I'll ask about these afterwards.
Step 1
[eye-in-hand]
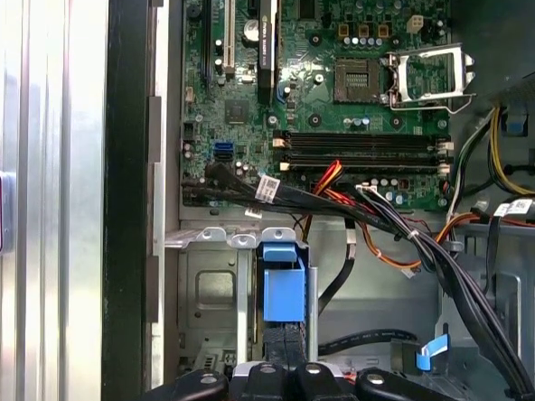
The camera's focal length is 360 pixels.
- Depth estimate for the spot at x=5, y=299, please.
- 326 millimeters.
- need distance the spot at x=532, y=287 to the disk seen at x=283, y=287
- 172 millimeters.
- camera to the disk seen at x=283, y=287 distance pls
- 182 millimeters.
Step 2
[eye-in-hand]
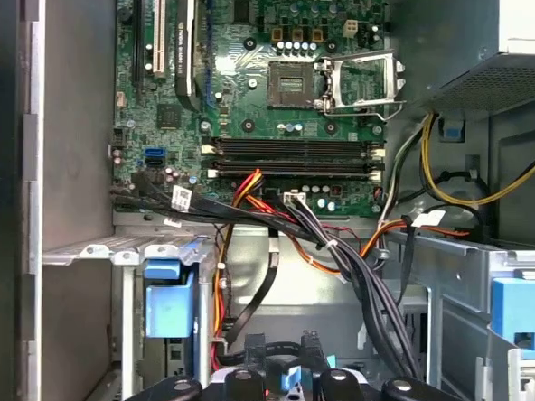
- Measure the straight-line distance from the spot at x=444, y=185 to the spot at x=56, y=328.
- 341 millimeters.
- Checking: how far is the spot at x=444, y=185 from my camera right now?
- 345 millimeters.
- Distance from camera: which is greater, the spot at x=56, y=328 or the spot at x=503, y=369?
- The spot at x=56, y=328.
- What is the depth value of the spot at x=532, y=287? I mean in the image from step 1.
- 233 millimeters.
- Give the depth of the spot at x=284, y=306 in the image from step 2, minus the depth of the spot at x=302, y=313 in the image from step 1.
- 159 millimeters.
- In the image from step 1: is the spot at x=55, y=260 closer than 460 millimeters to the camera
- Yep.
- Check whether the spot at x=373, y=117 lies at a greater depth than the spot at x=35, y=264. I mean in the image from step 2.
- Yep.
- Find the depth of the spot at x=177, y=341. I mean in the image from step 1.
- 315 millimeters.
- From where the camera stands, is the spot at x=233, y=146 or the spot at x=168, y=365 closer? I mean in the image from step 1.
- The spot at x=168, y=365.
